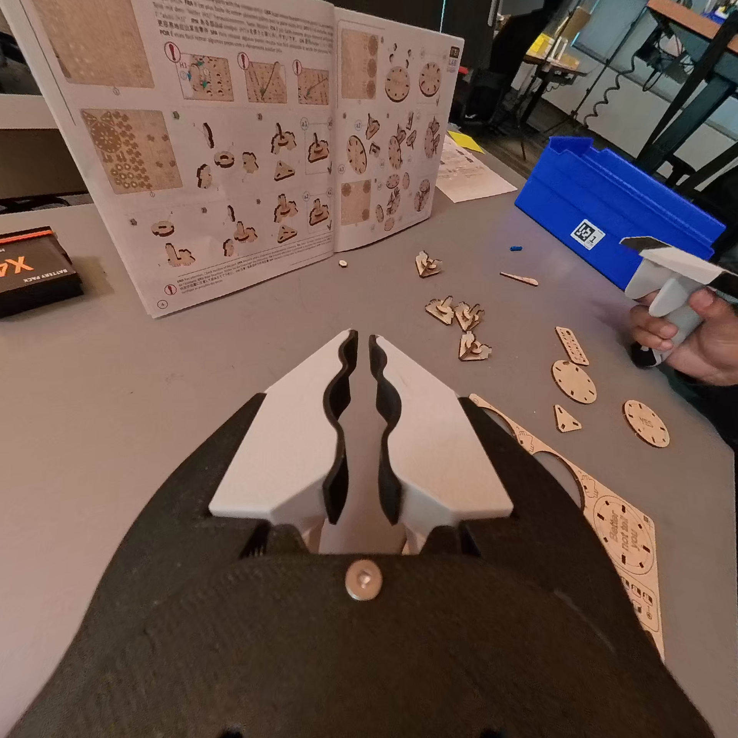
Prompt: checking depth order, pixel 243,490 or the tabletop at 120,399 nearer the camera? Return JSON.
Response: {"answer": "pixel 243,490"}

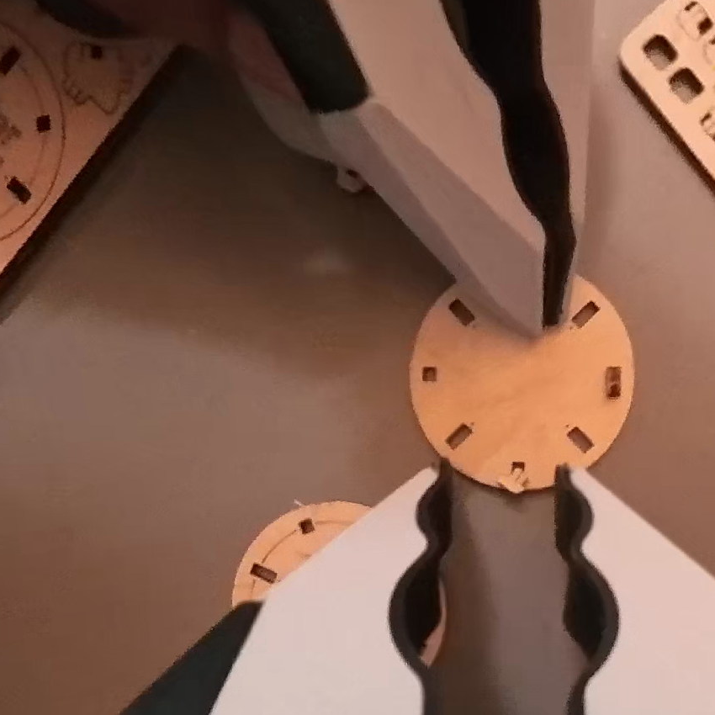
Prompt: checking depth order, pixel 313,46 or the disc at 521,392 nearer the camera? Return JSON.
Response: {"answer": "pixel 313,46"}

